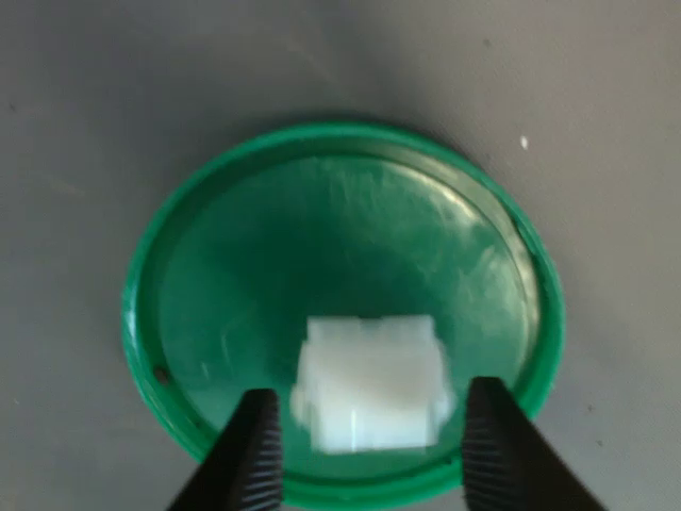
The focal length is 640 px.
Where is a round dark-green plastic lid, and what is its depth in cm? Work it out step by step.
Position in the image: (327, 218)
Edge pixels: (191, 453), (490, 179)
Apparent span = √((490 - 191)² + (453 - 179)²) = 406 px
Actual span ≈ 8.4 cm
Depth = focal length · actual span / apparent span = 640 · 8.4 / 406 = 13.2 cm
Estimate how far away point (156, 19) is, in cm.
10.9
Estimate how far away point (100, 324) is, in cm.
13.1
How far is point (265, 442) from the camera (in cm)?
9.6
